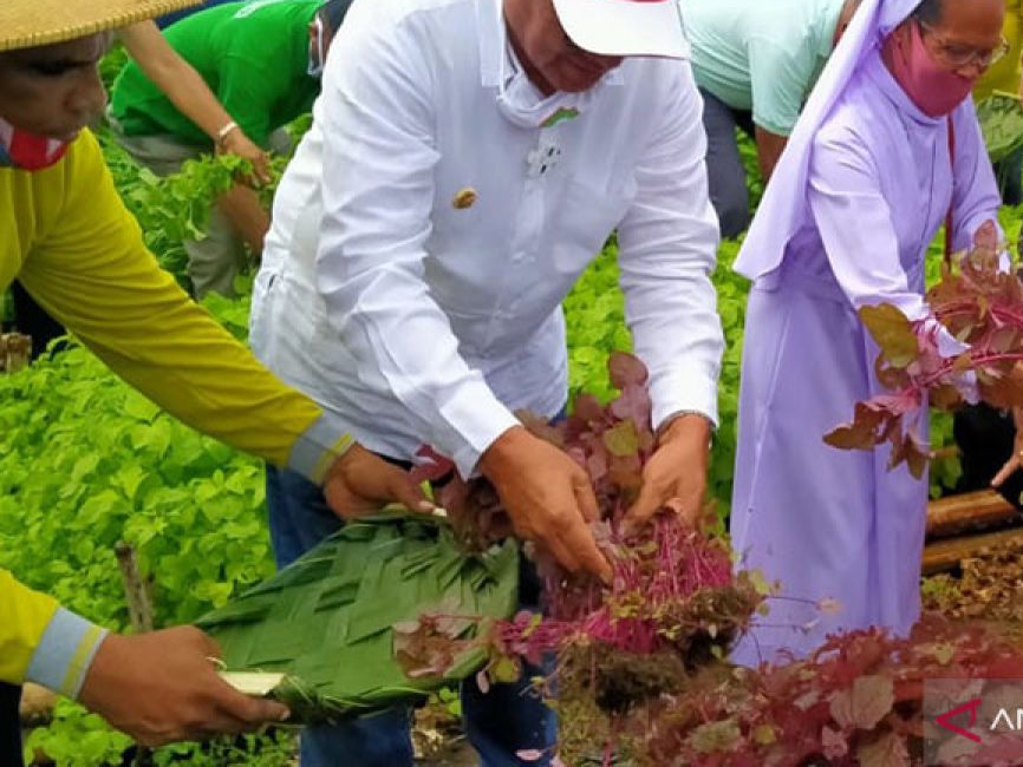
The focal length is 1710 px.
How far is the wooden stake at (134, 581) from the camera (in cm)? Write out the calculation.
Opposite edges: (125, 542), (145, 631)
Real span ~ 18.0 cm
Span in pixels = sqrt((145 - 125)**2 + (631 - 542)**2) = 91 px
Depth = focal length * real span / span in pixels = 1710 * 18.0 / 91 = 338.2 cm
